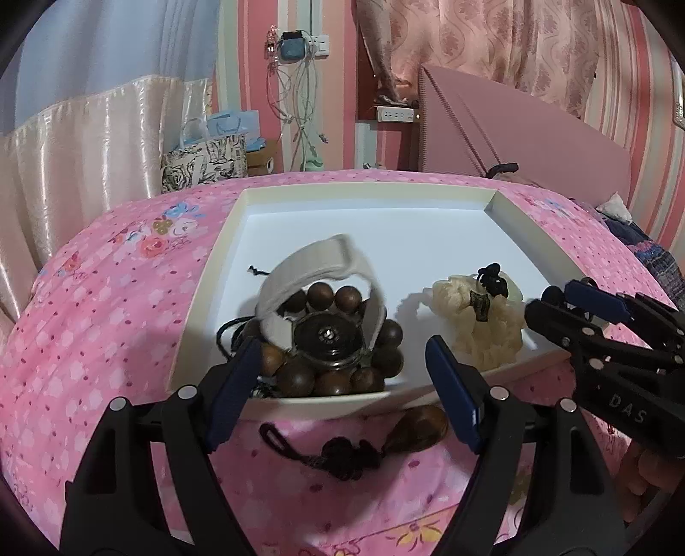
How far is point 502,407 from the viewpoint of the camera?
0.062 metres

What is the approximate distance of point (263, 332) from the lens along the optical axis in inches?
5.10

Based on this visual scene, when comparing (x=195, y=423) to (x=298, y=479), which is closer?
(x=195, y=423)

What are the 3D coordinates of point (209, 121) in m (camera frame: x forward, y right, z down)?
(0.763, -0.482, -0.555)

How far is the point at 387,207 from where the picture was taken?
306mm

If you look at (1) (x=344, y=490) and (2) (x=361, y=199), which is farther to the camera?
(2) (x=361, y=199)

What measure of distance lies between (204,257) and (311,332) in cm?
15.5

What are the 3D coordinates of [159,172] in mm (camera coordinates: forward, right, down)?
(431, -383, -213)

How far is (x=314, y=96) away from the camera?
81.8 cm

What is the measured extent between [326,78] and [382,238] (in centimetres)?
86.1

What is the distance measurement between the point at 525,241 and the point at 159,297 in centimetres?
38.3

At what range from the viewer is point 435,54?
2.351 ft

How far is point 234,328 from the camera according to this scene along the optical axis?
17.2 cm

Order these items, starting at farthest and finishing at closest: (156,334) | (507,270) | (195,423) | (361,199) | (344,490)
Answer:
(361,199), (507,270), (156,334), (344,490), (195,423)

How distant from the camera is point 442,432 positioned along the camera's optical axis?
114mm

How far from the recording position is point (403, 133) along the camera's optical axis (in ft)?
3.100

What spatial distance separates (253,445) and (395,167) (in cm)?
111.3
